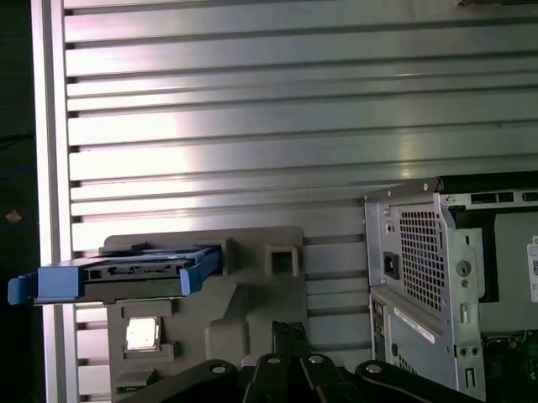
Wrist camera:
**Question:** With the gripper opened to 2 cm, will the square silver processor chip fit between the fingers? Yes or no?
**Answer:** No

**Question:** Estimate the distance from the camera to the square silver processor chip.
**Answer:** 34.9 cm

